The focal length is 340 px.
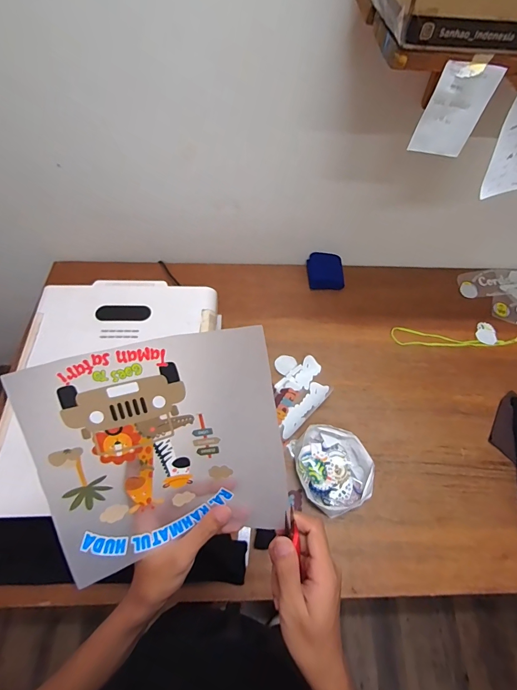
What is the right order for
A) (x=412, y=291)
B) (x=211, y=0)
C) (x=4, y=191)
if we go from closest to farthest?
(x=211, y=0), (x=412, y=291), (x=4, y=191)

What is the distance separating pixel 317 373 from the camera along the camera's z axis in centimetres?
93.4

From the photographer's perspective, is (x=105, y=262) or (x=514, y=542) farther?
(x=105, y=262)

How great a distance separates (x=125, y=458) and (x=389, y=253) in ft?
3.43

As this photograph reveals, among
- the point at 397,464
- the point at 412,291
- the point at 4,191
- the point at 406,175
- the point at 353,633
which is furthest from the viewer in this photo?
the point at 4,191

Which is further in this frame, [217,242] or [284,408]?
[217,242]

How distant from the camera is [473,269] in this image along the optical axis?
1.14m

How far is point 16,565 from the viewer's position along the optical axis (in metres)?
0.70

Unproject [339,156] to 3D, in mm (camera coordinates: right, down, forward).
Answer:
(217, -492, 923)

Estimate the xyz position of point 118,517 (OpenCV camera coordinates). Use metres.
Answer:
(-0.128, 0.159, 0.313)

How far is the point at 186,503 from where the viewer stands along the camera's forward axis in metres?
0.33

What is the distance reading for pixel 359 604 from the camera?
1.32m

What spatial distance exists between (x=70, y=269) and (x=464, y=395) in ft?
4.01

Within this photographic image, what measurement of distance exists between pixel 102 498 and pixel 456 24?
0.62m

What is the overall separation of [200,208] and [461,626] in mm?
1790

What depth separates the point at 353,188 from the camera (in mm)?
982

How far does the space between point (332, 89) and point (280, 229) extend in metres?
0.36

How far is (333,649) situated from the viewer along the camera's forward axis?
283 mm

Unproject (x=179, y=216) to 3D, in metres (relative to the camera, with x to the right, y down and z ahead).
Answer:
(-0.225, -0.370, 1.030)

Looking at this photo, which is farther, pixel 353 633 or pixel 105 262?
pixel 353 633

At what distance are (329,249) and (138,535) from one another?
0.99 metres

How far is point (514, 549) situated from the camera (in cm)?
71.3

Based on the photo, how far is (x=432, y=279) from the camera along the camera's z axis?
111.3 cm
